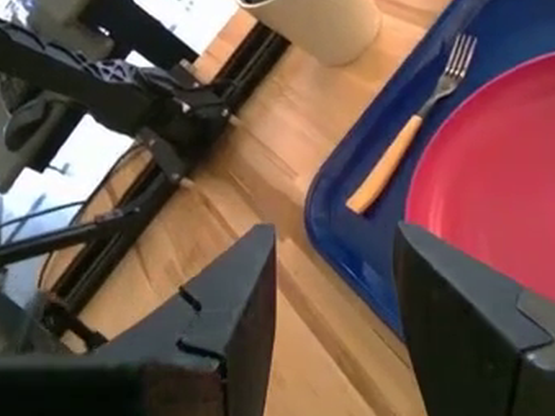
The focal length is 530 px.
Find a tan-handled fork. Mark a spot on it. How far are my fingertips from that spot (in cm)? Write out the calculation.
Where the fingertips would meet: at (342, 244), depth ≈ 10.9 cm
Tan-handled fork: at (372, 185), depth ≈ 50.8 cm
Ahead = object depth − fingertip depth = 50.8 − 10.9 = 39.9 cm
Right of the fingertips ≈ 6.7 cm
Down from the fingertips ≈ 1.2 cm
Distance = √(ahead² + right² + down²) = √(39.9² + 6.7² + 1.2²) = 40.5 cm
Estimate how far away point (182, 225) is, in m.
0.693
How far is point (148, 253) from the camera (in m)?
0.712
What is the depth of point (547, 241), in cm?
38.7
